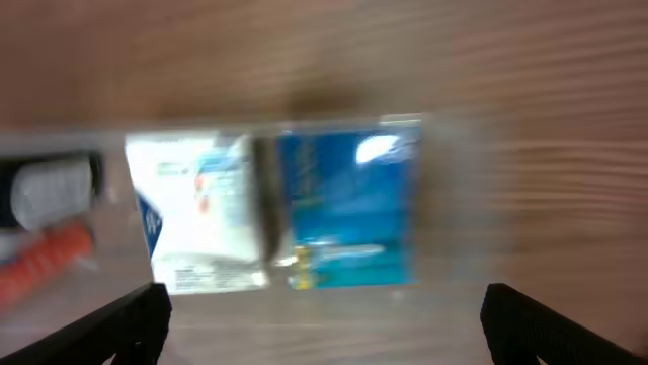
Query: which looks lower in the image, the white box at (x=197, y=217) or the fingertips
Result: the fingertips
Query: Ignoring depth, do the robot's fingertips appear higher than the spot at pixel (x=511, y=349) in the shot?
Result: yes
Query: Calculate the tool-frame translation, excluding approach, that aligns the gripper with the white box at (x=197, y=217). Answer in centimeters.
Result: left by 8.4 centimeters, down by 4.3 centimeters
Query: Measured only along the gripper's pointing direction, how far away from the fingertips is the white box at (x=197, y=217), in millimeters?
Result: 119 millimeters
